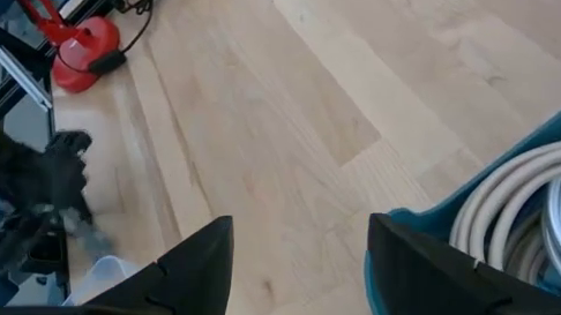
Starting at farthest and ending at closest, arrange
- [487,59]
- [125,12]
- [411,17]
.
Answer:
[125,12] > [411,17] > [487,59]

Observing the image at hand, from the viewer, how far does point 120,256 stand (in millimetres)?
446

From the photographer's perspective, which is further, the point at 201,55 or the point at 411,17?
the point at 201,55

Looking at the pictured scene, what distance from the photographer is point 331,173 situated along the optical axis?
1.165 ft

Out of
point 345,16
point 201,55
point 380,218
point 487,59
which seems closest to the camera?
point 380,218

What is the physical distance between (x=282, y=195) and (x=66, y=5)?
66.9 cm

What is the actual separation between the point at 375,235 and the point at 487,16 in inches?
12.83

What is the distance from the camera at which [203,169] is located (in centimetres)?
43.5

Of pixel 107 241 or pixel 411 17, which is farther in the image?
pixel 107 241

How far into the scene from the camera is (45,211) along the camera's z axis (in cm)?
40.6

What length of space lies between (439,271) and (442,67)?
1.034 feet

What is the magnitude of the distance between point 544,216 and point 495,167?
35 millimetres

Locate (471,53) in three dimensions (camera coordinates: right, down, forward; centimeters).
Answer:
(16.8, -9.1, 33.7)

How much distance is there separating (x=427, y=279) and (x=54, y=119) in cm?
73.1

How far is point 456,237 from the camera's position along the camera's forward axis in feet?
0.689

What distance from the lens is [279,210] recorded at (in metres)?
0.366

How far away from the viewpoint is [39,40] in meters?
0.737

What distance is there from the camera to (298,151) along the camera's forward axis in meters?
0.383

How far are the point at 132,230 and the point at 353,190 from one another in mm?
281

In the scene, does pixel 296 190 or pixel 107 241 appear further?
pixel 107 241

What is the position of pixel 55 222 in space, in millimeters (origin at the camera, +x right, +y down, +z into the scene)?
(-265, 76, 424)

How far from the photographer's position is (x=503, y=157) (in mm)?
222

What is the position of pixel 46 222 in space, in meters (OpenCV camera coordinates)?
(-0.268, 0.074, 0.412)
